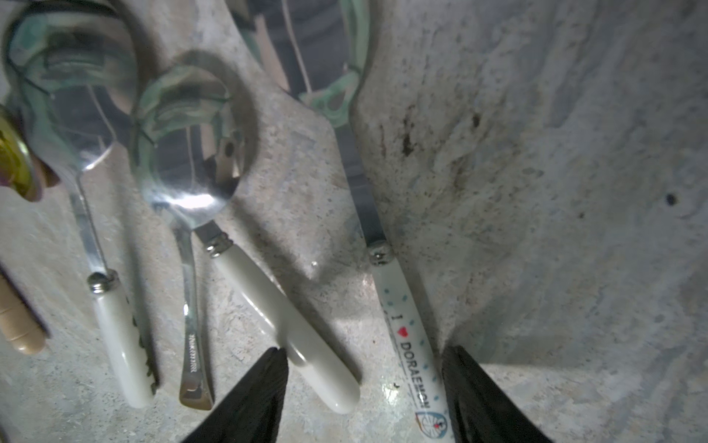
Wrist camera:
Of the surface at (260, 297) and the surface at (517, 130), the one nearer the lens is the surface at (517, 130).
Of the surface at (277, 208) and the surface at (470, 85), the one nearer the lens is the surface at (470, 85).
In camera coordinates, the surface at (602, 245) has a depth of 74 mm.
